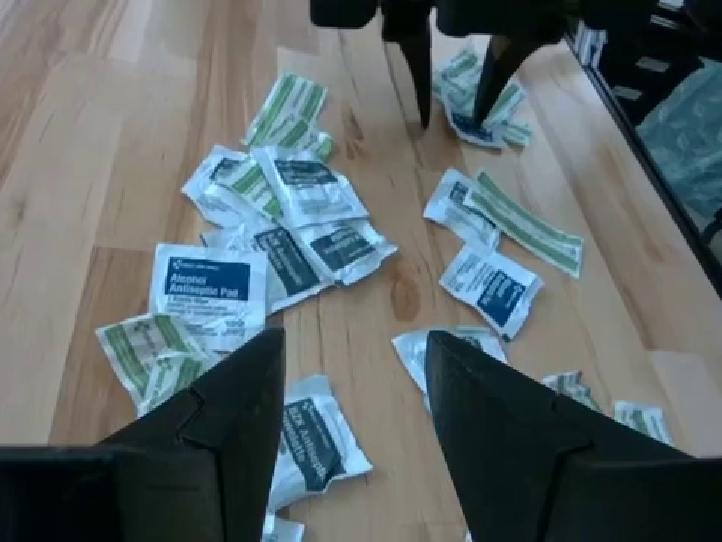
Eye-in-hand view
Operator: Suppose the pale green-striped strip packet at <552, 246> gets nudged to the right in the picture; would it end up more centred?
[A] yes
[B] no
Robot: B
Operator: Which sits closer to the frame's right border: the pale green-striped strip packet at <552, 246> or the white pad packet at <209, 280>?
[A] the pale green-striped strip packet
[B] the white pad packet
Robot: A
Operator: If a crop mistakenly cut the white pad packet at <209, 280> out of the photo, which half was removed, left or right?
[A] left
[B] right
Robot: A
